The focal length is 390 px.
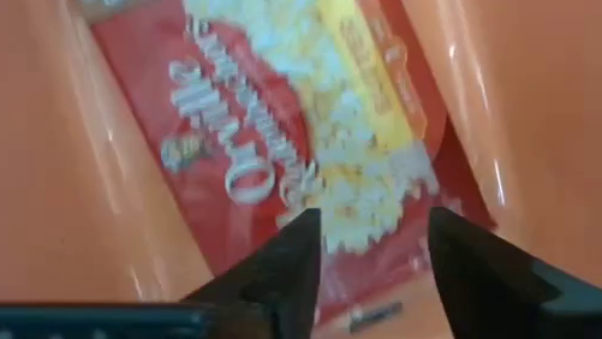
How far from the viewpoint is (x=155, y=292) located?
147 millimetres

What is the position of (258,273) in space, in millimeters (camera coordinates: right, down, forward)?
(-7, 18, 69)

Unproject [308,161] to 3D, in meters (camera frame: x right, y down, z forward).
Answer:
(0.003, -0.003, 0.137)

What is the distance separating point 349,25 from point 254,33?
3.3cm

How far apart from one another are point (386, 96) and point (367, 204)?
3.9 cm

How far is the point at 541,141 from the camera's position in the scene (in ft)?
0.400

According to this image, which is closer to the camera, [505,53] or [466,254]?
[466,254]

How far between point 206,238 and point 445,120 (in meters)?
0.094

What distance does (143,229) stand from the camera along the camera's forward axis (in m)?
0.145

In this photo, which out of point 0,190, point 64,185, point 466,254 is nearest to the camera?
point 466,254

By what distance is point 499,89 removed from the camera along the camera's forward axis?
0.134 meters

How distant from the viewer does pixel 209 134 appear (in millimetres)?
135

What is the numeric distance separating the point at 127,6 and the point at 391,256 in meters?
0.125

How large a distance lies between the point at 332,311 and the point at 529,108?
99 mm

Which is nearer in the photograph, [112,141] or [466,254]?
[466,254]

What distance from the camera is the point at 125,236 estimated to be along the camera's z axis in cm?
14.5

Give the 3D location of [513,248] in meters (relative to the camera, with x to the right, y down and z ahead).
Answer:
(0.043, 0.016, 0.075)

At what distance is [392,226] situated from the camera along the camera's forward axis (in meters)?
0.139

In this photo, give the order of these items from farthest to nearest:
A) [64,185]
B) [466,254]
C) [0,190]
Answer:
1. [64,185]
2. [0,190]
3. [466,254]

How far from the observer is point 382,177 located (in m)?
0.138

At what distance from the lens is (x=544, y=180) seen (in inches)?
4.89

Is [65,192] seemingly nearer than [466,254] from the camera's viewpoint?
No

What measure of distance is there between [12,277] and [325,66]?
11.0 centimetres
